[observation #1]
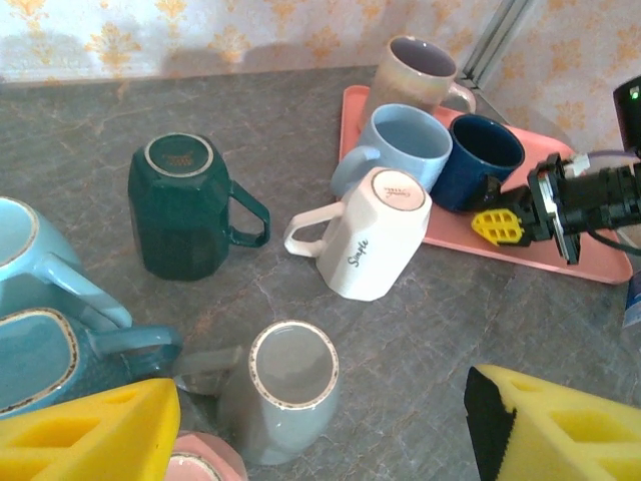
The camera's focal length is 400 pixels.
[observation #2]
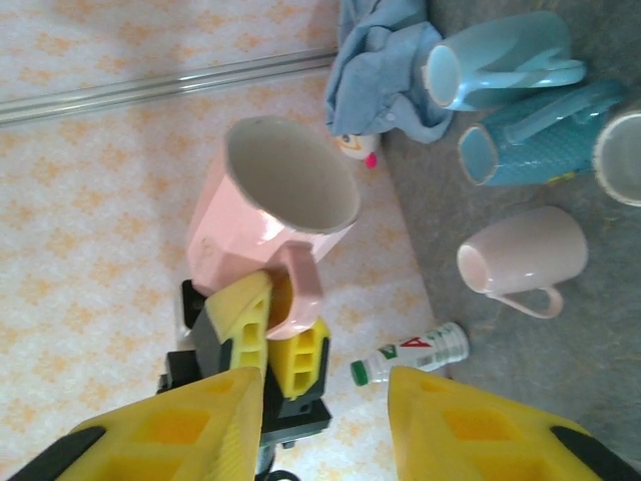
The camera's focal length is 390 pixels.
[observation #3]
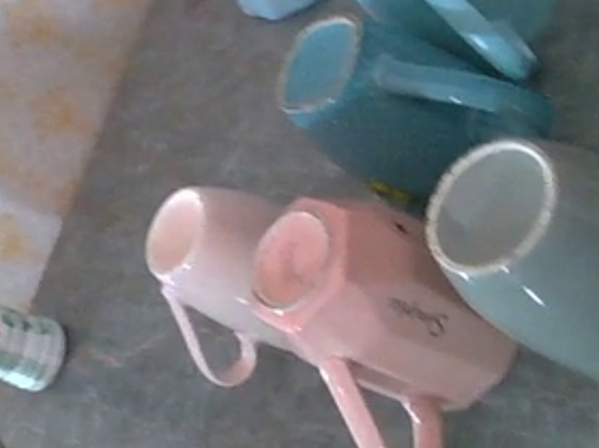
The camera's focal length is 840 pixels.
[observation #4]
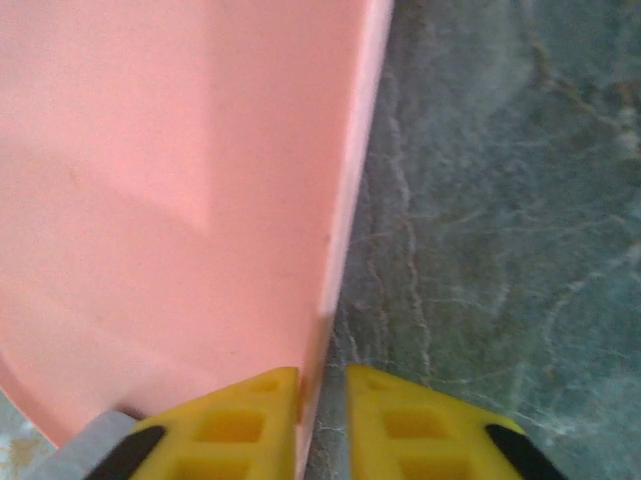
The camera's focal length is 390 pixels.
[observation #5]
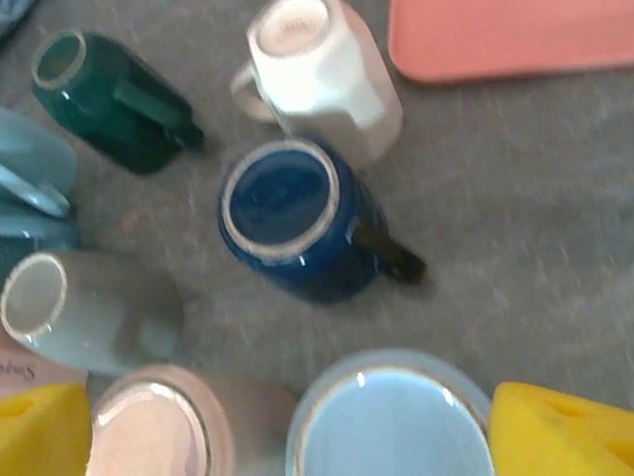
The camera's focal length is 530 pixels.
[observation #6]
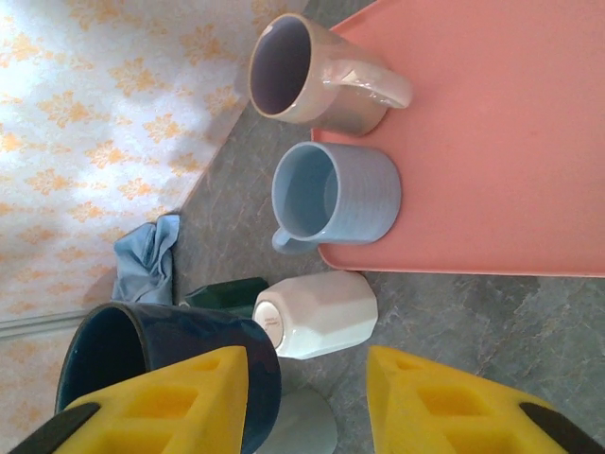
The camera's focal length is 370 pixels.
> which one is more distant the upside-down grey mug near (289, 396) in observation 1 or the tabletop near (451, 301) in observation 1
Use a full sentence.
Seen from the camera, of the upside-down grey mug near (289, 396) in observation 1 and the tabletop near (451, 301) in observation 1 the further one is the tabletop.
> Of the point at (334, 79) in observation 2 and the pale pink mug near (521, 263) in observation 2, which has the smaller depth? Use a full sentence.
In the depth comparison of the point at (334, 79) in observation 2 and the pale pink mug near (521, 263) in observation 2, the closer one is the pale pink mug near (521, 263) in observation 2.
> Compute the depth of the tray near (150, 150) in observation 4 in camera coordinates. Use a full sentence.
From where the picture was taken, the tray near (150, 150) in observation 4 is about 10.4 centimeters away.
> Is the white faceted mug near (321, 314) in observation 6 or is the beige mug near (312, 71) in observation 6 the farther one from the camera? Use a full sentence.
Measured from the camera, the farther of the white faceted mug near (321, 314) in observation 6 and the beige mug near (312, 71) in observation 6 is the white faceted mug.
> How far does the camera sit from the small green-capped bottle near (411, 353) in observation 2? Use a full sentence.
Relative to the camera, the small green-capped bottle near (411, 353) in observation 2 sits at a depth of 64.2 centimeters.
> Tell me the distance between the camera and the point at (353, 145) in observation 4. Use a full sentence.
The point at (353, 145) in observation 4 sits 7.3 centimeters from the camera.
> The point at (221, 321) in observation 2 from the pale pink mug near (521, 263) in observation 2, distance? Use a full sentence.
A string stretched from the point at (221, 321) in observation 2 to the pale pink mug near (521, 263) in observation 2 would measure 29.5 centimeters.
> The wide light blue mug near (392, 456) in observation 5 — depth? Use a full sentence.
The z-distance from the camera to the wide light blue mug near (392, 456) in observation 5 is 23.5 centimeters.
